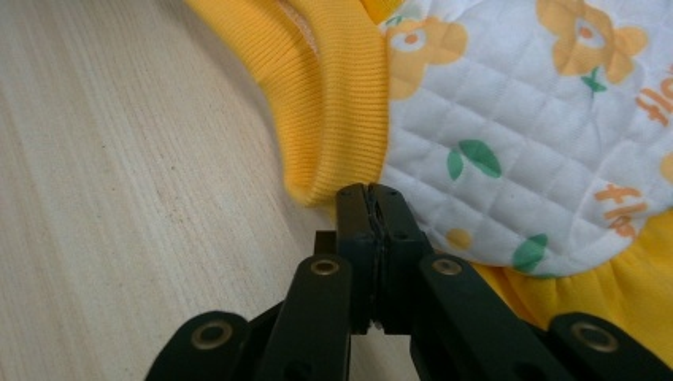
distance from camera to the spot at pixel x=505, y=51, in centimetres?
8.9 cm
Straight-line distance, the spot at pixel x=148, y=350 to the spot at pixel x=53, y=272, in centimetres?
4.4 cm
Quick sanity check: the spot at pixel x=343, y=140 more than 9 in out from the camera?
nope
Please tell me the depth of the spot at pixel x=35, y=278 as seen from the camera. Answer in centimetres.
11.8 cm
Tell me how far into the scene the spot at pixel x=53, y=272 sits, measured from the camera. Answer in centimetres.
11.8 cm
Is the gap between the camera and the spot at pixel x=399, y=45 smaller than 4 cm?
nope
